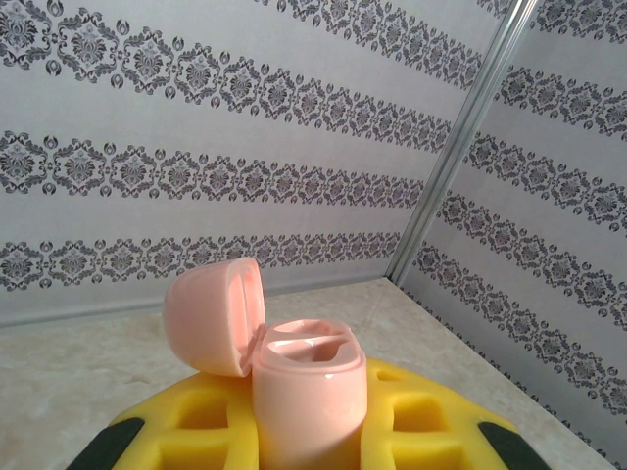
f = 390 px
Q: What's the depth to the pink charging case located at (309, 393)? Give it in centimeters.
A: 5.9
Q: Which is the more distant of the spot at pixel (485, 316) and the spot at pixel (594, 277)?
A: spot at pixel (485, 316)
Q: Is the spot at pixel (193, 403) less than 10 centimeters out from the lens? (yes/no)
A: Yes
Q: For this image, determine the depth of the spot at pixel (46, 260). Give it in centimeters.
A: 48.0
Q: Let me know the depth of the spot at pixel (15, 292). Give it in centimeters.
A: 47.7
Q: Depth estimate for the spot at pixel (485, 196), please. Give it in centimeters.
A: 79.4
